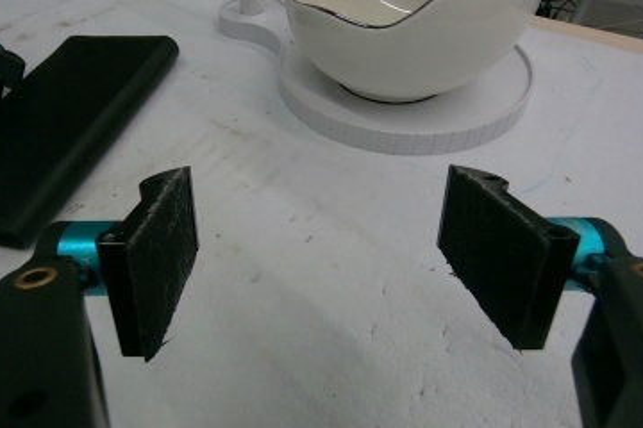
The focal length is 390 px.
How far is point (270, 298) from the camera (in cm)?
16.7
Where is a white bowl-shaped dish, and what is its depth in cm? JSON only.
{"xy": [402, 49], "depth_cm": 18.1}
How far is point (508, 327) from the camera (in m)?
0.083
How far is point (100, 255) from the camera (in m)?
0.072
